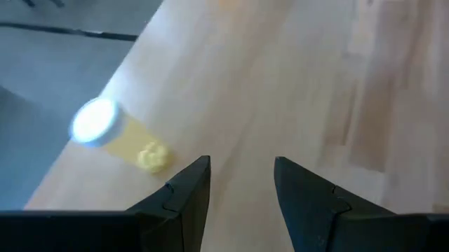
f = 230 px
> What distance lies between the yellow bottle at (112, 136) and the tips of the gripper? Reply in plain English.
Distance from the claw tips to the yellow bottle at (112, 136) is estimated at 6.9cm.
